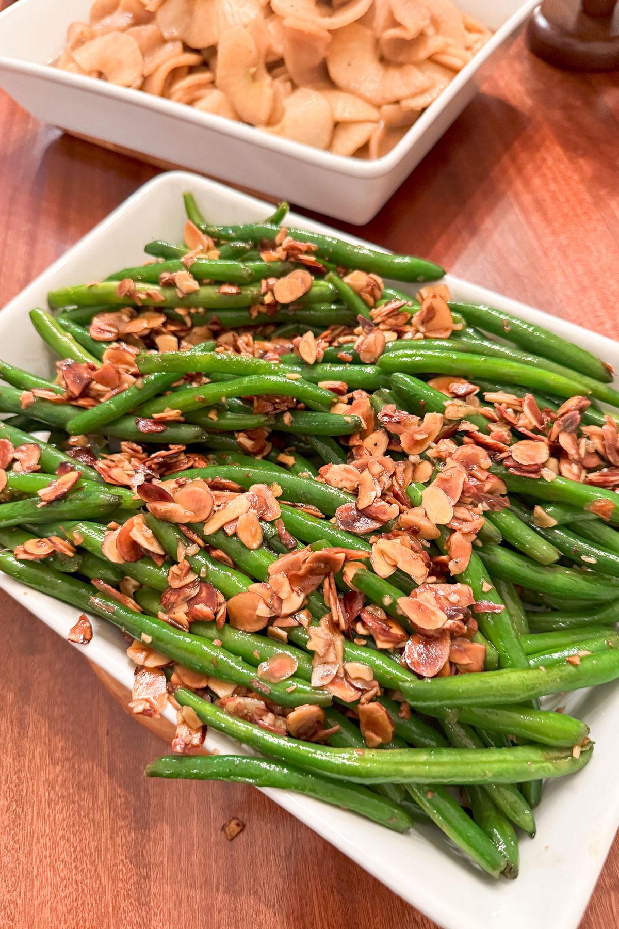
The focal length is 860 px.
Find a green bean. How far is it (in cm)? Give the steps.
Location: (394, 759)
Edge pixels: (180, 703), (575, 770)
Apparent size = sqrt((575 - 180)^2 + (770 - 703)^2) = 401 px
True size: about 11.0 cm
Distance from the camera = focal length * true size / apparent size = 860 * 11.0 / 401 = 23.6 cm
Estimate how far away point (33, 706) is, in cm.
32.3
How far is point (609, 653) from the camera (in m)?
0.249
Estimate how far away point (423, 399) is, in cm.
28.5
